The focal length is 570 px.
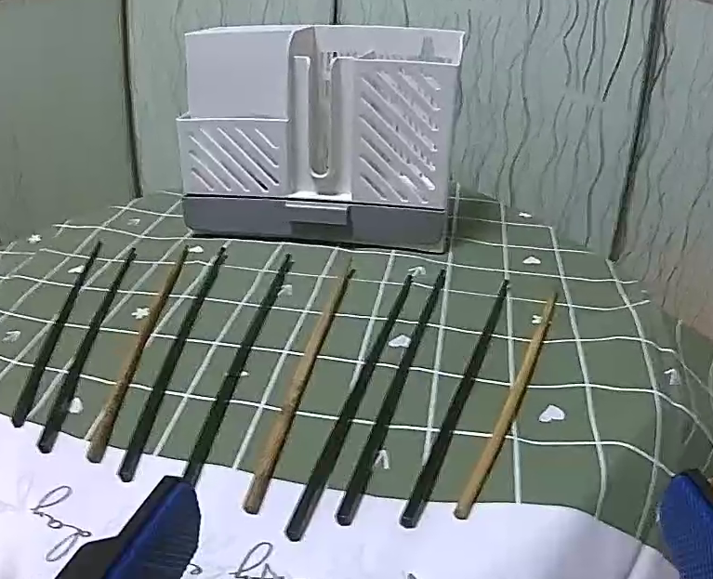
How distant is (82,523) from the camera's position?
0.242 m

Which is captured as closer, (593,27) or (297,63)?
(297,63)

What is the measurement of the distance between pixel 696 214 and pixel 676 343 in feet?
1.268

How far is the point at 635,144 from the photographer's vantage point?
675mm

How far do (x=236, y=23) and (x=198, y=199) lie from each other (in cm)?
50.7

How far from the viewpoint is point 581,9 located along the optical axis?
63.3 cm

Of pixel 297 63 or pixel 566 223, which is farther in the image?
pixel 566 223

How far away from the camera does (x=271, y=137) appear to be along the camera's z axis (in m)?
0.464

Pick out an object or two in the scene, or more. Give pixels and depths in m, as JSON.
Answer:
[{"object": "white holder", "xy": [323, 141], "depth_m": 0.463}, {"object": "table", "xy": [583, 439], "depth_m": 0.297}]

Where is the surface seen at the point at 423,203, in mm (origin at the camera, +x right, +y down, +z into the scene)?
(54, -72, 467)

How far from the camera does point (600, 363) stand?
35.1 cm

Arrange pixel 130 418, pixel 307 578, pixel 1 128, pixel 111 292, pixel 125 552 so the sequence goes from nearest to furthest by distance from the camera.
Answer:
pixel 125 552, pixel 307 578, pixel 130 418, pixel 111 292, pixel 1 128

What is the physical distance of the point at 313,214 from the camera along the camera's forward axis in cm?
47.6

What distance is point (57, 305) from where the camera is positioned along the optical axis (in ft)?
1.356

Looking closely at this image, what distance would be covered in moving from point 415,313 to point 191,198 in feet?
0.762

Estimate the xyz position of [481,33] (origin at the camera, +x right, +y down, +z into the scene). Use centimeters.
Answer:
(16.0, -34.9, 70.8)

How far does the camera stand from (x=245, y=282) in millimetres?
441

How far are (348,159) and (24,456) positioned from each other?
332mm
